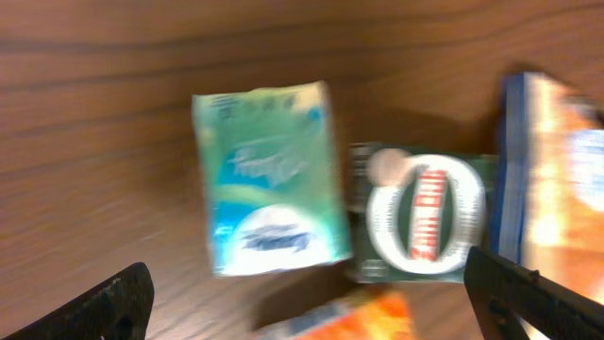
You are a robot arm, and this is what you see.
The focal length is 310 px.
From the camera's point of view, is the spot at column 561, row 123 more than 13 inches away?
No.

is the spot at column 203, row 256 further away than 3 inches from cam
Yes.

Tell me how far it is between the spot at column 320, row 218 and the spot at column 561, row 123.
4.6 inches.

